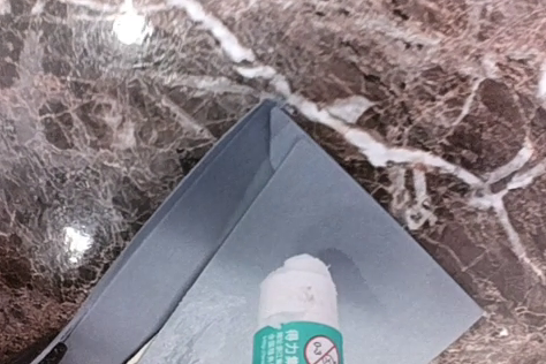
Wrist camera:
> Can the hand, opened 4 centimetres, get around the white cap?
Yes
